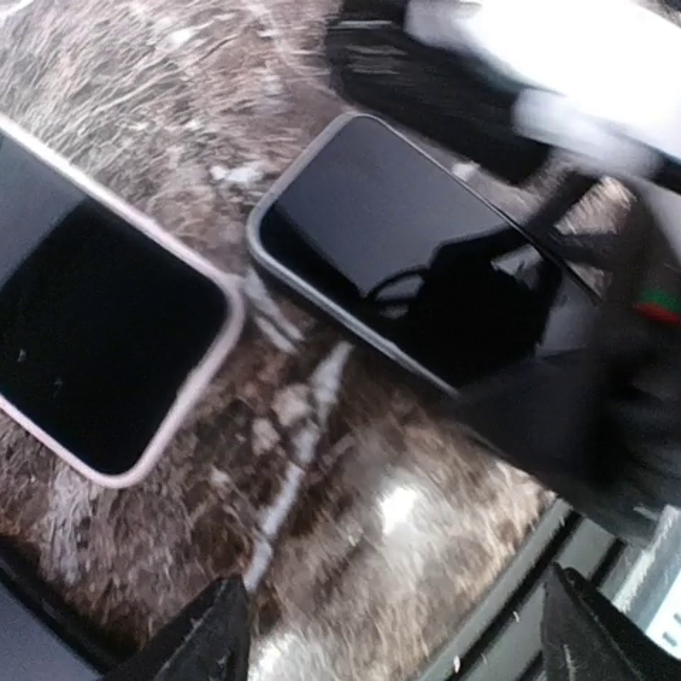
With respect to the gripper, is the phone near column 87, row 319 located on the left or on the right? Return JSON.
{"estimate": "left"}
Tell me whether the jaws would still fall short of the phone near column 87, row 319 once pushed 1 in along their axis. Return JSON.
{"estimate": true}
